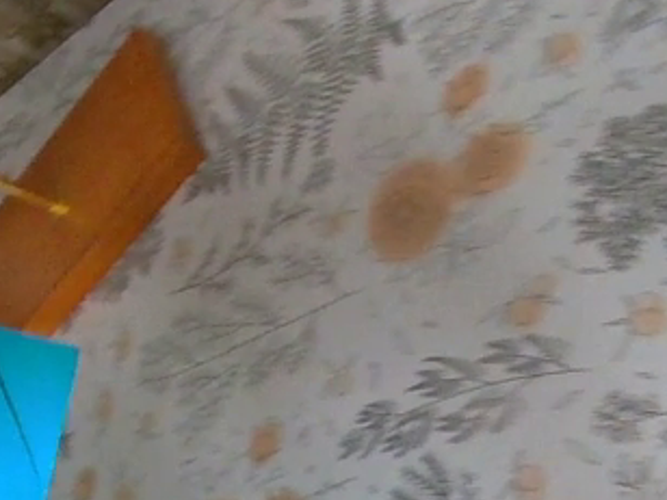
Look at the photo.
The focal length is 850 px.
**Estimate how far the spot at x=432, y=336 lies from the spot at x=193, y=7 in the physical scene. (in metres) Digits only.**
0.304

**How far does the spot at x=373, y=351 lie from the point of view of this shot? (in metres) Digits only.**
0.348

**what depth is the spot at x=193, y=7 at
(in metres) Digits only.**
0.541

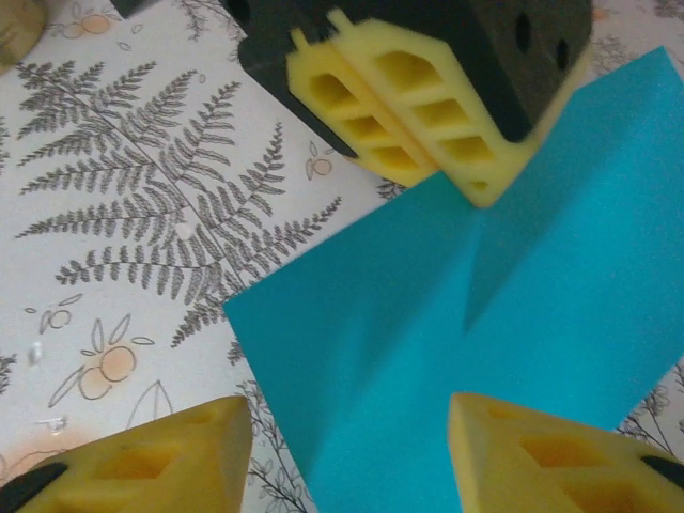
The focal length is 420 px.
**Estimate how far the spot at x=579, y=72 lies from the spot at x=452, y=460 in the physical scene. (in metres) Digits only.**
0.088

**How far does the spot at x=93, y=77 lie from the point of view of this shot? (in metres) Digits only.**
0.174

**what depth is the spot at x=525, y=36 at
(in metres) Digits only.**
0.066

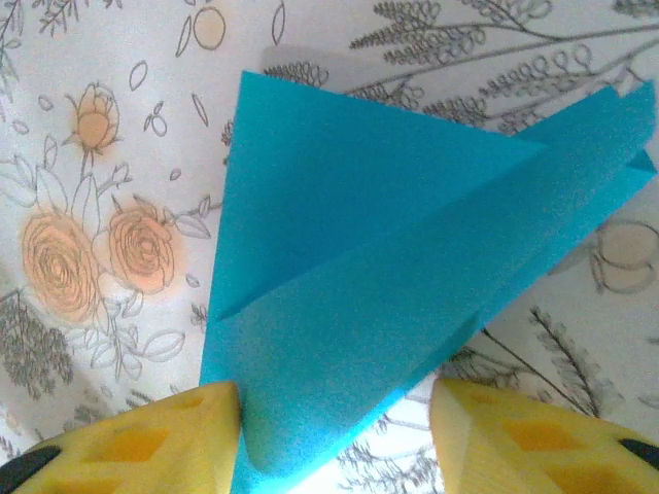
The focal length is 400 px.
**Estimate how far the spot at x=382, y=465 lies from the spot at x=119, y=372 in the physical scene. (in metres) Digits only.**
0.094

**How far does the spot at x=221, y=438 lie from the point of view of this shot? (in metres) Digits only.**
0.079

**what depth is the spot at x=346, y=340 at
(in metres) Digits only.**
0.089

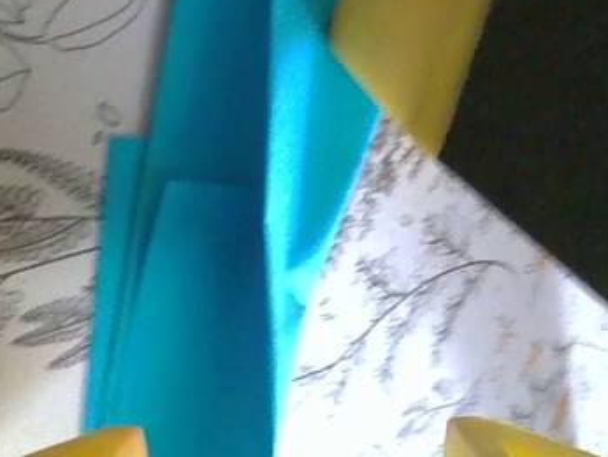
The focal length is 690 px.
**Estimate how far the spot at x=519, y=95 lies from the spot at x=461, y=173 in the physical scene. (in metres) Digits only.**
0.013

**How far does the spot at x=162, y=120 lie from the point of view of this shot? (in metres) Digits only.**
0.113

**what depth is the spot at x=600, y=152 at
(in metres) Digits only.**
0.088

